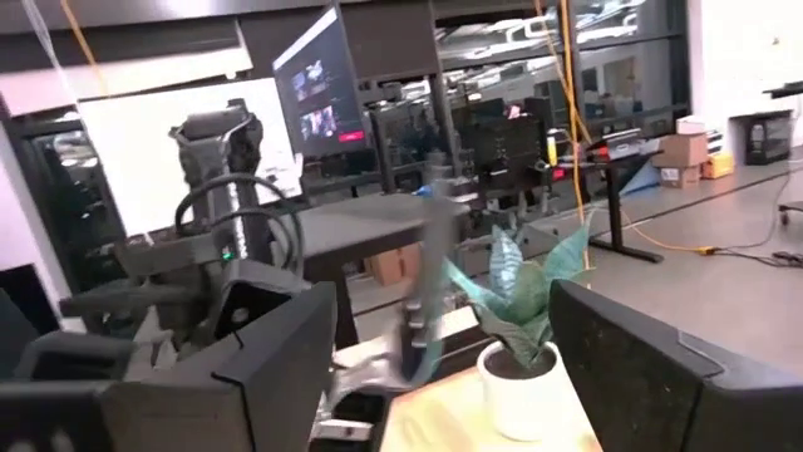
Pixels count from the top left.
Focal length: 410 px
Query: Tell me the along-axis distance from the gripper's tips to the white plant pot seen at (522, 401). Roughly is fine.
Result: approximately 24 cm
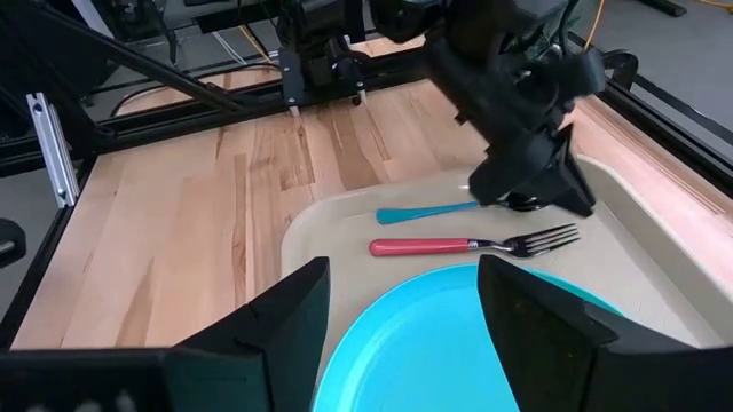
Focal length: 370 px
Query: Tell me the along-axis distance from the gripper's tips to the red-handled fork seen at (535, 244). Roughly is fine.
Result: approximately 22 cm
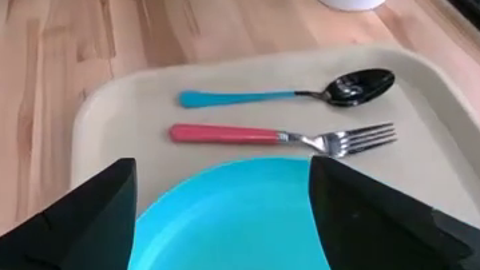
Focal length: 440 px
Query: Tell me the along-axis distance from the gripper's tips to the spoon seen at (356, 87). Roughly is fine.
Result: approximately 29 cm
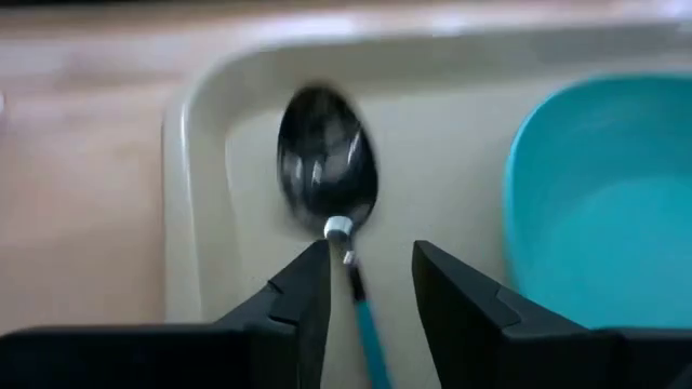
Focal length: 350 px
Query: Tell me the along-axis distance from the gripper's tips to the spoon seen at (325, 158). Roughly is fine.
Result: approximately 5 cm
